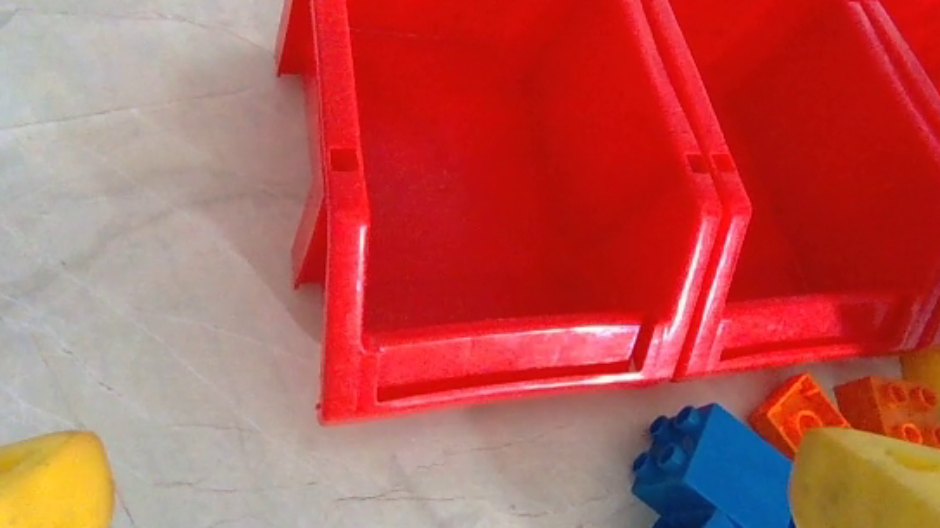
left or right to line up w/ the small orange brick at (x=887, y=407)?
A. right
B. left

A.

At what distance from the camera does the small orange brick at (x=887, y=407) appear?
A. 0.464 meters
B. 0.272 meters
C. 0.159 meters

B.

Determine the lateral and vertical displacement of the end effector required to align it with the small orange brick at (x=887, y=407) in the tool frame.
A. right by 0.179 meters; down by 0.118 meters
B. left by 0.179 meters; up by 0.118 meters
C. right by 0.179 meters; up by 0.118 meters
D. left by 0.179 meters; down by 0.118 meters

A.

